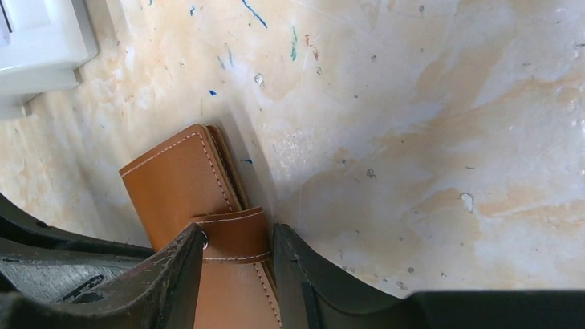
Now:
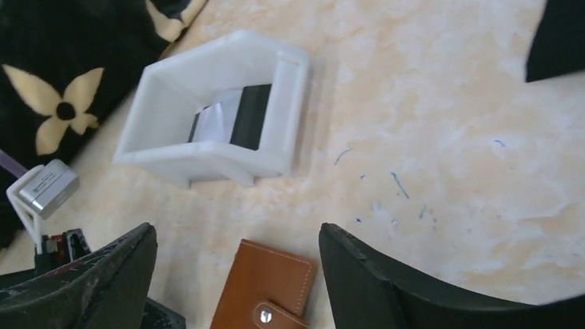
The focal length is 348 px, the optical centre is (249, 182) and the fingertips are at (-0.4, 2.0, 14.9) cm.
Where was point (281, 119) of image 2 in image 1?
out of view
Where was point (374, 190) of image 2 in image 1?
[215, 30]
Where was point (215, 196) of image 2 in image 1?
[53, 112]
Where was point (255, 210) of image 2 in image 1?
[97, 118]
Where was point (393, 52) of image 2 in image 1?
out of view
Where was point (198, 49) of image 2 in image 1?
out of view
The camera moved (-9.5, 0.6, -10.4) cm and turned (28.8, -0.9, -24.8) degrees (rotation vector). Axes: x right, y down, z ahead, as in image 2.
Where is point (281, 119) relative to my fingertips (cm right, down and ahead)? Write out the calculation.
Same point in image 1: out of view, so can't triangulate
Depth by eye ≈ 29.3 cm
Right of the camera = (x - centre x) * depth / focal length = (281 - 249) * 29.3 / 348 = 2.7 cm
Down from the camera = (y - centre y) * depth / focal length = (119 - 182) * 29.3 / 348 = -5.3 cm
Offset = (right, down, depth) - fingertips = (2.7, -5.3, 29.3) - (-0.4, 2.0, 14.9) = (3.1, -7.3, 14.4) cm
Between the fingers? no
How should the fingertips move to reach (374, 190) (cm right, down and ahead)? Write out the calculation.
Same point in image 1: (215, 30)
Lens distortion: small
Corrected for the turn = (215, 30) rotated by (-28.8, 0.9, 24.8) degrees = (248, 210)
Parallax in x = 248 - 374 = -126 px
Pixels from centre = 248 - 249 = -1 px
Depth = (focal length * move right - pixels from centre * move ahead) / parallax = (348 * (-9.5) - (-1) * (-10.4)) / (-126) = (-3306 - 10.4) / (-126) = -3316.4 / (-126) = 26.3 cm
Right of the camera = (x - centre x) * depth / focal length = (374 - 249) * 26.3 / 348 = 9.4 cm
Down from the camera = (y - centre y) * depth / focal length = (190 - 182) * 26.3 / 348 = 0.6 cm
Offset = (right, down, depth) - fingertips = (9.4, 0.6, 26.3) - (-0.4, 2.0, 14.9) = (9.8, -1.4, 11.4) cm
Between the fingers? no
